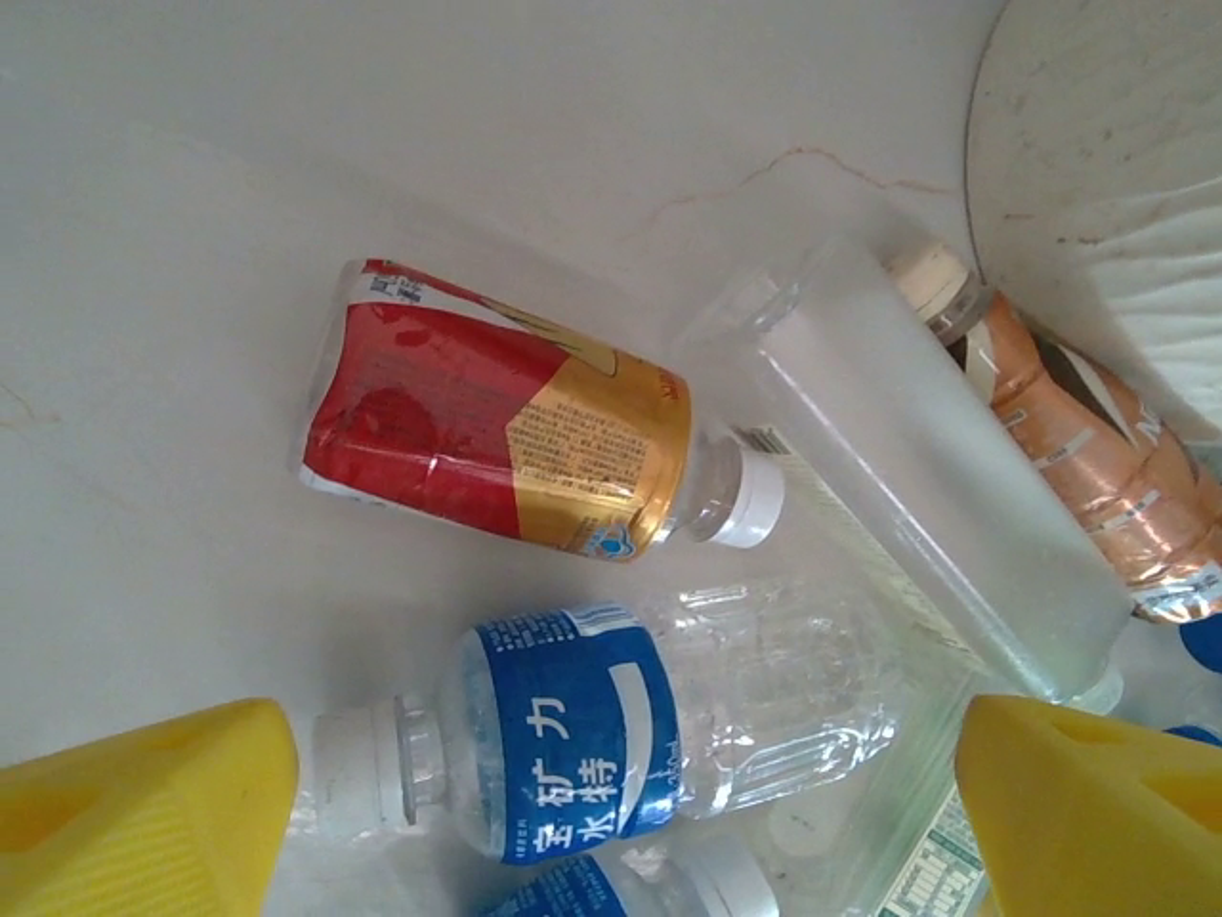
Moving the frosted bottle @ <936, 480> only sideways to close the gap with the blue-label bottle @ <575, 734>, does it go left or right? Left
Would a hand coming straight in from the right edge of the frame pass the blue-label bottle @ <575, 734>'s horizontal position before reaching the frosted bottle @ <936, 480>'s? No
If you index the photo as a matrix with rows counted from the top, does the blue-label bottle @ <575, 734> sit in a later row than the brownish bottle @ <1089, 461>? Yes
